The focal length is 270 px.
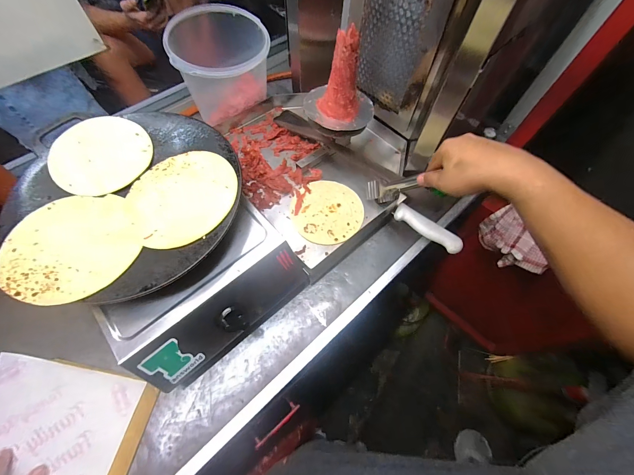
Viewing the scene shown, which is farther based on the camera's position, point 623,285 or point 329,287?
point 329,287

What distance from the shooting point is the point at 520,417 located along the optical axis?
3.064 ft

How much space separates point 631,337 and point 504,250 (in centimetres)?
42.3

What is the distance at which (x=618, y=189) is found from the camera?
0.422 meters

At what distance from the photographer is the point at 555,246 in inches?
11.26

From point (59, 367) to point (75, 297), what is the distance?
193mm

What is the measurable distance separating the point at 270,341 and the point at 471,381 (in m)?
0.987

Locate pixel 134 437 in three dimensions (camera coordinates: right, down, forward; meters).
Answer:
(-0.273, 0.301, 0.406)

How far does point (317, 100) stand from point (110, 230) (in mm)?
417

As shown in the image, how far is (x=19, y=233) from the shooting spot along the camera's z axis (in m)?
0.377

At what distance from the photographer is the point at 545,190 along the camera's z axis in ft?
0.916

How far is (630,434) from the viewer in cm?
21.8

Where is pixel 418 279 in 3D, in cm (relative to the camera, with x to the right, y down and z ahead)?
(45.4, 19.0, 121.0)

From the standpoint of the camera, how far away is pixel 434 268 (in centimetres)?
116.5

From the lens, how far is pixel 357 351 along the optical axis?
4.394 ft

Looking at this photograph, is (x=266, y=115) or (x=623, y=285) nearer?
(x=623, y=285)

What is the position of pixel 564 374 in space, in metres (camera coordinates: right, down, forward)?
(0.776, 0.431, 0.847)

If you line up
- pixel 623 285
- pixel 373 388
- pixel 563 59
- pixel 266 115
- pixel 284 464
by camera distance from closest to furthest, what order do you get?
pixel 623 285 < pixel 284 464 < pixel 563 59 < pixel 266 115 < pixel 373 388

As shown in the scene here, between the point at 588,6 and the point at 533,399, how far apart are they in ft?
3.533

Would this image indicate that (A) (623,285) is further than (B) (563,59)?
No

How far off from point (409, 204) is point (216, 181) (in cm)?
39.8

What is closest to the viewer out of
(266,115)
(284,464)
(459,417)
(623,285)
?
(623,285)

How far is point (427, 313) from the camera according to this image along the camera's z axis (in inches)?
47.98
